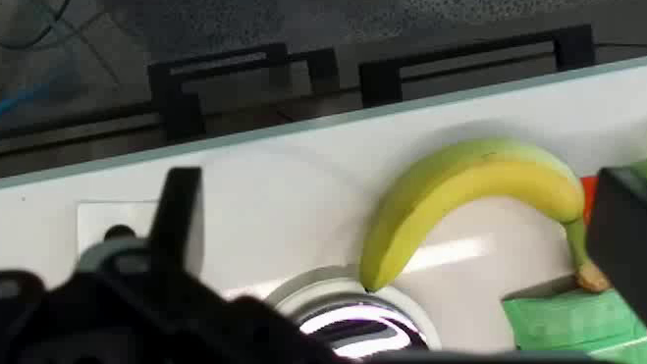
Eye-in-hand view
The camera sees the banana at <474, 177> at a depth of 50.4 cm.
Along the camera's viewing axis, the spot at <446, 170> is 50.3 cm out.
Between the spot at <377, 8> and the spot at <279, 343>, the one lying at greater depth is the spot at <377, 8>.
The spot at <522, 211> lies at a distance from the spot at <461, 92> of about 9.9 cm.
Measured from the camera, the spot at <364, 138> is 51.4 cm away.
From the look of it, the spot at <493, 201> is 54.9 cm from the camera.
